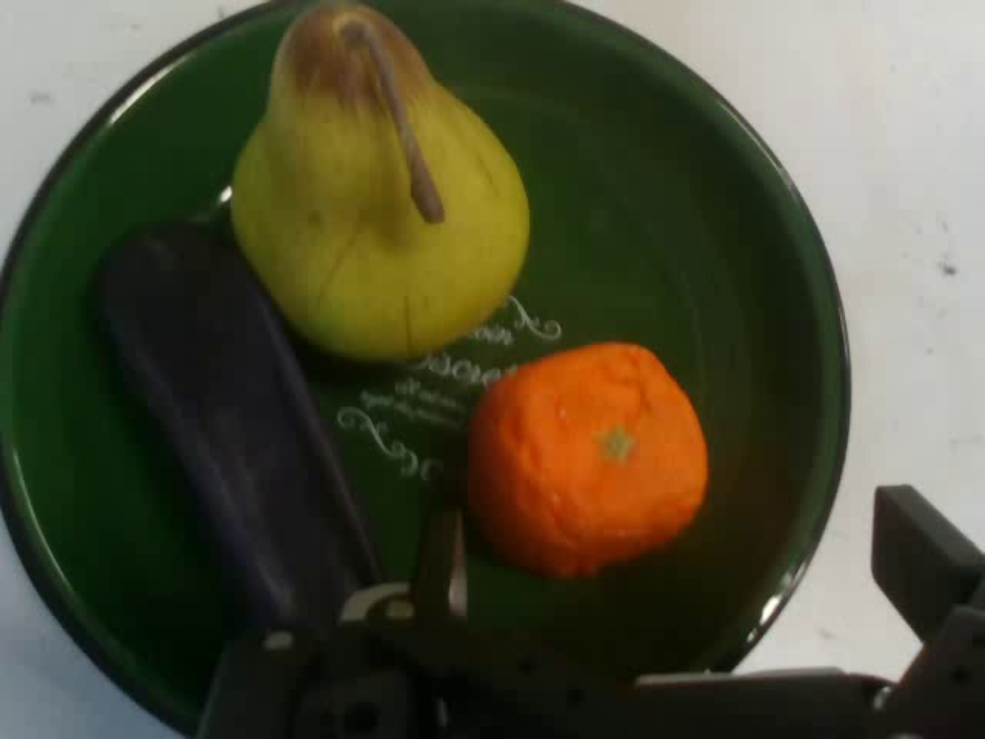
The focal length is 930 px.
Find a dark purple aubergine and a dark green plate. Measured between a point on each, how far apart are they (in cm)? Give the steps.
Dark purple aubergine: at (233, 417), depth ≈ 22.0 cm
Dark green plate: at (724, 185), depth ≈ 27.5 cm
Difference in the image plane ≈ 14.5 cm
Depth difference = 27.5 - 22.0 = 5.5 cm
Total distance = √(difference in the image plane² + depth difference²) = √(14.5² + 5.5²) = 15.5 cm
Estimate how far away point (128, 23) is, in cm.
29.3
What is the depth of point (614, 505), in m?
0.217
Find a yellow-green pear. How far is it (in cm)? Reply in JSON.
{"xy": [377, 216], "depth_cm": 21.3}
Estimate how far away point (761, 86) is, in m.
0.311
